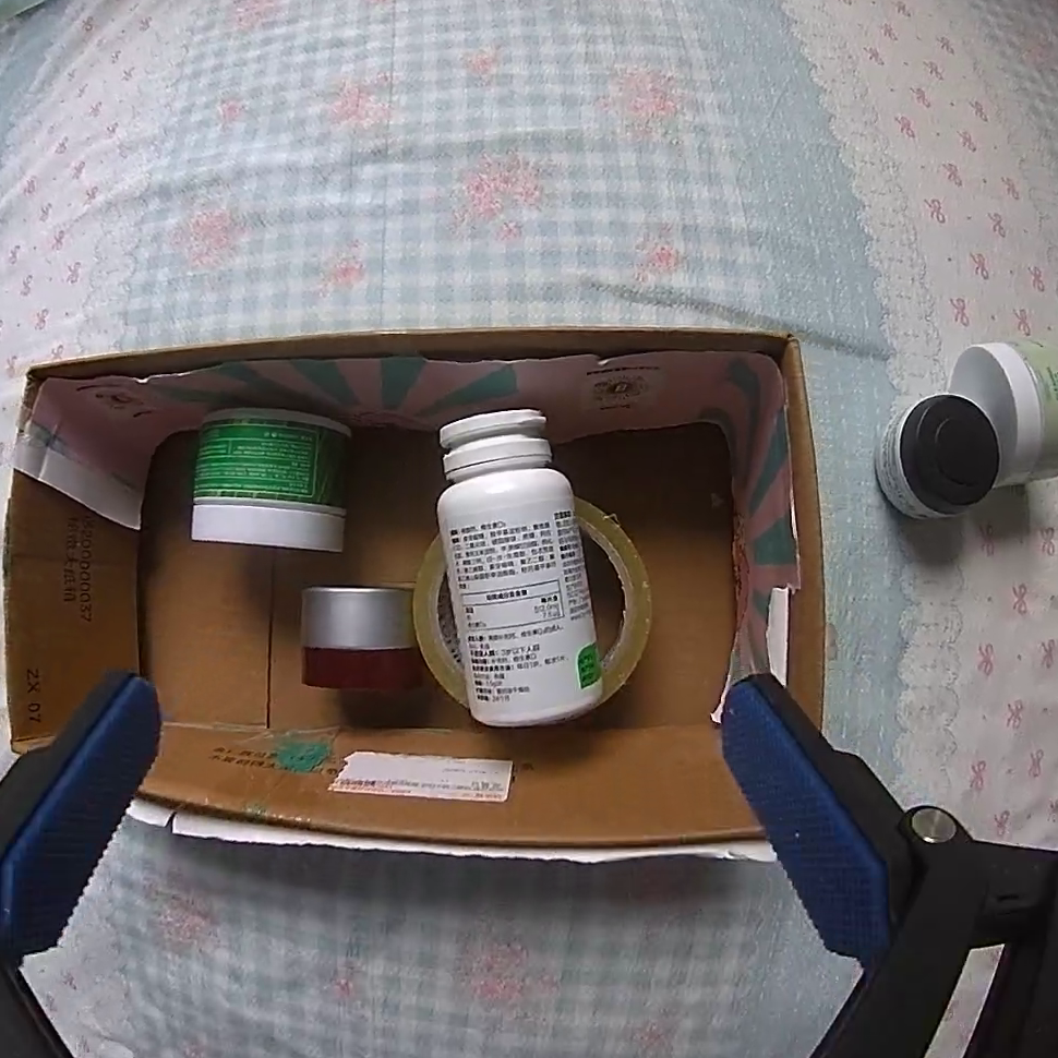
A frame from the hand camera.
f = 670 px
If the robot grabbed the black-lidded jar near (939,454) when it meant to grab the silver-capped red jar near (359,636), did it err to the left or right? right
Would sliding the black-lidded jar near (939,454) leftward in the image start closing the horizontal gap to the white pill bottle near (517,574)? yes
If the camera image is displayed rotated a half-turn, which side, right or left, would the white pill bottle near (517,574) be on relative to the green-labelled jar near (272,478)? left
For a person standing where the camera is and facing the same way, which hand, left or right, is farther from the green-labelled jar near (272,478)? right
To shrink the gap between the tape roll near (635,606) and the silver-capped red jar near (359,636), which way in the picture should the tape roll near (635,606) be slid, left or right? left
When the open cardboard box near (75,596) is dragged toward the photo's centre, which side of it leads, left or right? right
